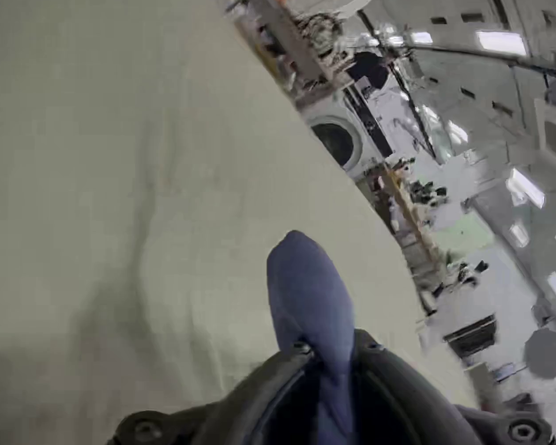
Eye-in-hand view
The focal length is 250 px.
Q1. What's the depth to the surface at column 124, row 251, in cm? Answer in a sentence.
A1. The z-distance from the camera to the surface at column 124, row 251 is 20.2 centimetres.

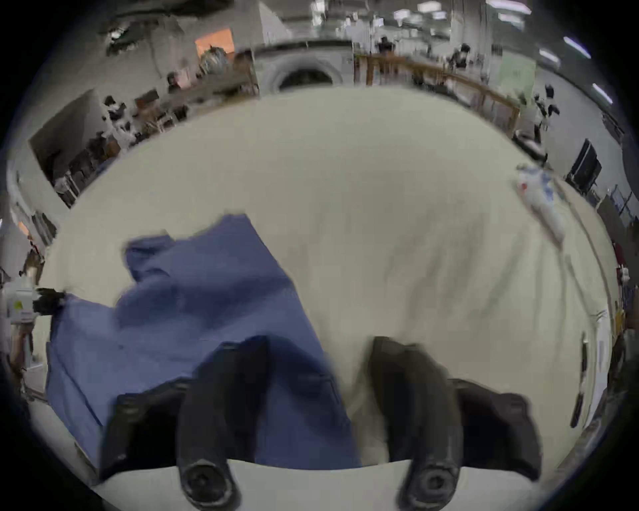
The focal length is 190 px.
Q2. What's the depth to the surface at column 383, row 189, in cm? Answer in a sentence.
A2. The z-distance from the camera to the surface at column 383, row 189 is 17.7 centimetres.

